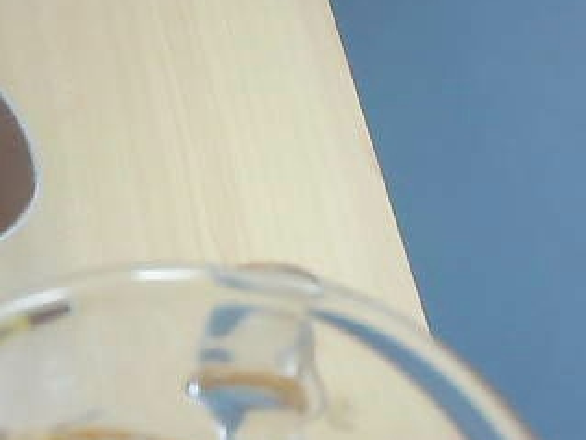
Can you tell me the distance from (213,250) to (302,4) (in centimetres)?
28.9

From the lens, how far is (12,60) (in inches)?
16.51

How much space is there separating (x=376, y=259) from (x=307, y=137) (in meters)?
0.099

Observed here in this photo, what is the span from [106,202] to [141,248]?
0.029 m

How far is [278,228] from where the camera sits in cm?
52.2

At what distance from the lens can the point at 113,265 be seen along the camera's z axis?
0.411 m

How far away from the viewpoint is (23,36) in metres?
0.432

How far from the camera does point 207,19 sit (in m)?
0.567

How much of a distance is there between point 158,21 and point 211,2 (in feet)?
0.219

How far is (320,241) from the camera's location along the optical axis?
1.806 feet

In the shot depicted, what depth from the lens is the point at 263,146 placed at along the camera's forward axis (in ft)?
1.800

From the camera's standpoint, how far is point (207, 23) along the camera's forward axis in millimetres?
564

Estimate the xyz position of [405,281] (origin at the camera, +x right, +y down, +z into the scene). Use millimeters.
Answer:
(82, 45, 608)

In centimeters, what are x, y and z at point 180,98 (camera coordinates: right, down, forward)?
(-6.8, -7.3, 50.6)

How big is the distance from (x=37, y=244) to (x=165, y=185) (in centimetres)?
9.6

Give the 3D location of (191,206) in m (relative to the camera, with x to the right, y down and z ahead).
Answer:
(-0.057, -0.008, 0.472)

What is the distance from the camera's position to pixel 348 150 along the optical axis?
0.630m
